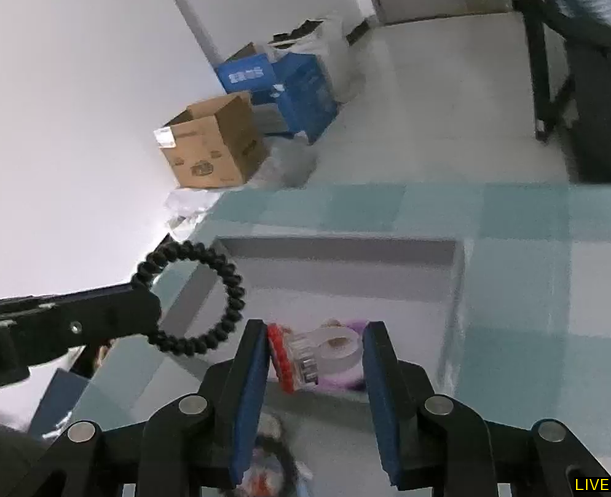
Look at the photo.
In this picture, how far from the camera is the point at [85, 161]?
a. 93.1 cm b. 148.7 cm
a
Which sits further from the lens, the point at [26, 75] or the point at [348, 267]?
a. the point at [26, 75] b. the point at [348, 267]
a
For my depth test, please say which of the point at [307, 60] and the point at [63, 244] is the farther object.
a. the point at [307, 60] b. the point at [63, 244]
a
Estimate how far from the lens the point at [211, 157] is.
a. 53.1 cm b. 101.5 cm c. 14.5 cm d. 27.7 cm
b
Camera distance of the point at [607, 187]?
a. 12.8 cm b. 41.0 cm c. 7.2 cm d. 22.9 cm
d
